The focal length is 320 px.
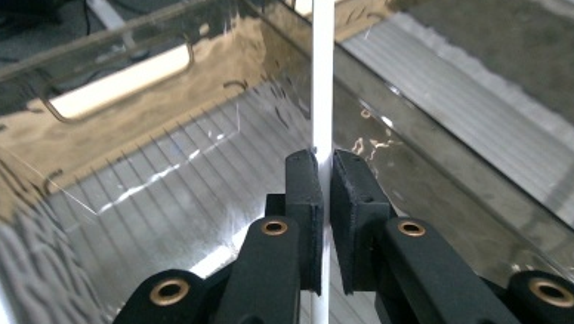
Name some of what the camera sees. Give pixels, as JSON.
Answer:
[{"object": "thin white stick", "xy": [321, 61]}]

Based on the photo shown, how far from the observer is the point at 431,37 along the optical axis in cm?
30.2

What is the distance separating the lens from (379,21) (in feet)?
1.04

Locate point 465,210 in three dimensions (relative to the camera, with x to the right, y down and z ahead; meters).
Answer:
(0.079, 0.022, 0.141)

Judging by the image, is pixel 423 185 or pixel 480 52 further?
pixel 480 52

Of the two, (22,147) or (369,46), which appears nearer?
(22,147)

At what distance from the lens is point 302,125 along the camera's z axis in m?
0.22

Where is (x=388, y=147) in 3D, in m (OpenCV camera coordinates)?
(0.051, -0.007, 0.159)

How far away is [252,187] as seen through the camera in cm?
21.1

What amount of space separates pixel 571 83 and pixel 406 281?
0.27 metres

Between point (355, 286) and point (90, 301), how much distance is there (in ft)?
0.49

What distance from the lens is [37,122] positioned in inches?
6.95

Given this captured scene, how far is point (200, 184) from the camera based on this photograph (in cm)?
21.0

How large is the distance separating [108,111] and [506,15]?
0.30 metres

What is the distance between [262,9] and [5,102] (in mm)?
150

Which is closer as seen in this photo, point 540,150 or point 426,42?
point 540,150

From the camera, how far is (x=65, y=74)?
17.2cm

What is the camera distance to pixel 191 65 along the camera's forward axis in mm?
215
